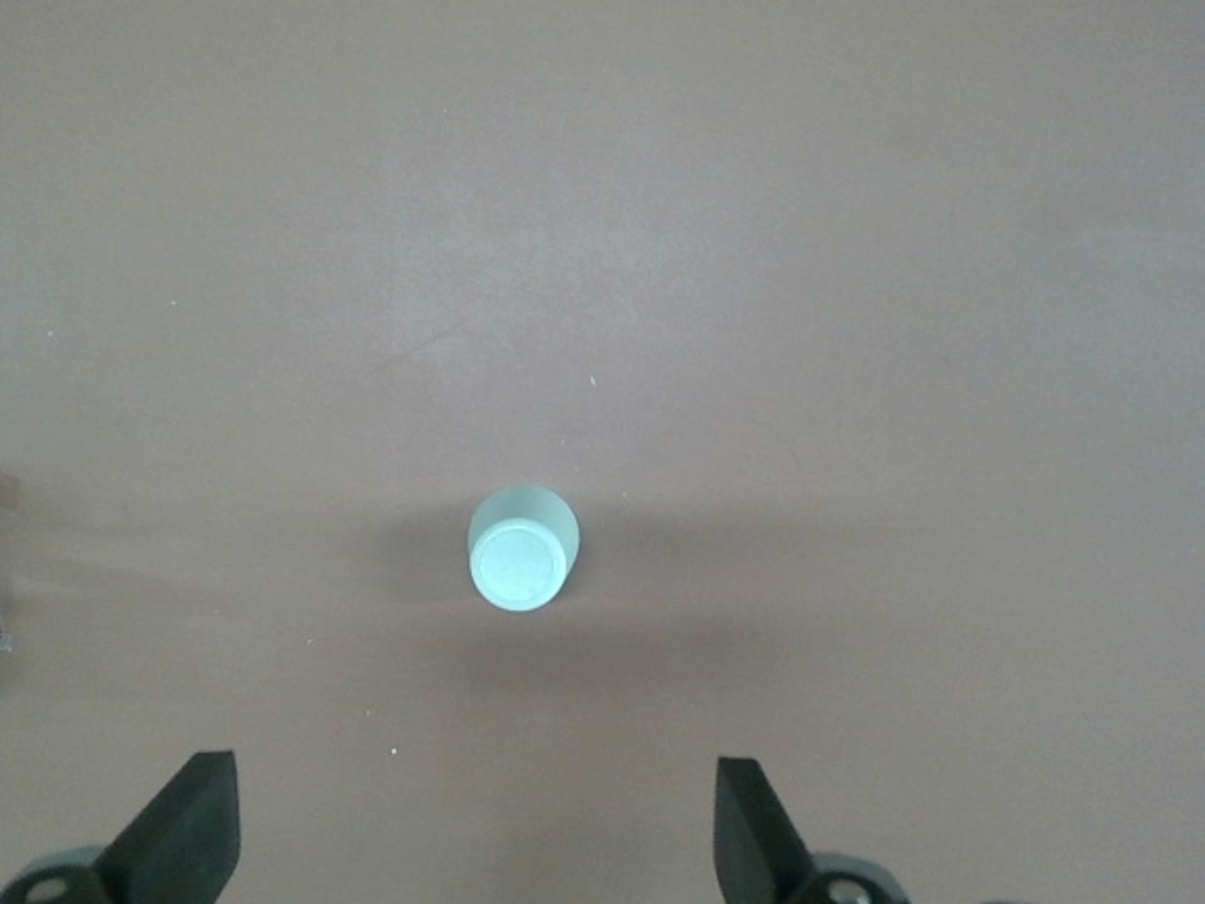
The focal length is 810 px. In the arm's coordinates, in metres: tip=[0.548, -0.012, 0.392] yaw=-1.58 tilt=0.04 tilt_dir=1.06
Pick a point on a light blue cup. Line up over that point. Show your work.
Light blue cup: at (522, 529)
Going straight down, the gripper lands at: (533, 533)
Error right in the image ≈ -0.006 m
Error up in the image ≈ 0.002 m
Image right, in the arm's axes = (cos(yaw), sin(yaw)) = (cos(-1.58), sin(-1.58)) = (-0.009, -1.000)
Image up, in the arm's axes = (-sin(yaw), cos(yaw)) = (1.000, -0.009)
Move = error right · image right + error up · image up = -0.006 · (-0.009, -1.000) + 0.002 · (1.000, -0.009) = (0.002, 0.006) m
Goal = tip + move = (0.548, -0.012) + (0.002, 0.006) = (0.550, -0.006) m
Length of the move = √(0.002² + 0.006²) = 0.006 m
Lined up before the move (within 0.02 m)? 0.006 < 0.02, so yes
